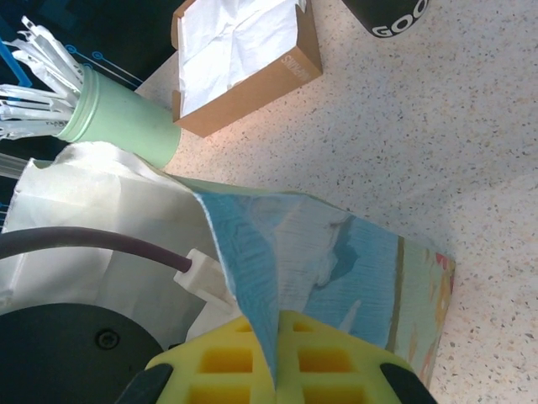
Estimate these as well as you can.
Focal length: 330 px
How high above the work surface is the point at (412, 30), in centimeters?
0.0 cm

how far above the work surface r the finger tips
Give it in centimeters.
22.4 cm

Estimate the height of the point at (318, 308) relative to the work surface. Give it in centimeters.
19.5 cm

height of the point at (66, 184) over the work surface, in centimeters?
25.3 cm

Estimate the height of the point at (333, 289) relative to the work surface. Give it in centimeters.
18.8 cm

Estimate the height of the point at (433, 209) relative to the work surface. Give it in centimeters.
0.0 cm

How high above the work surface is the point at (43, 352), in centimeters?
26.6 cm

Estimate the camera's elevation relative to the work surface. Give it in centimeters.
30.4 cm

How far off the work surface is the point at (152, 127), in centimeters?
5.1 cm

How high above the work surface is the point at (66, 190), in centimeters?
25.2 cm

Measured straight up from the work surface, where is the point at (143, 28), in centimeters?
5.7 cm

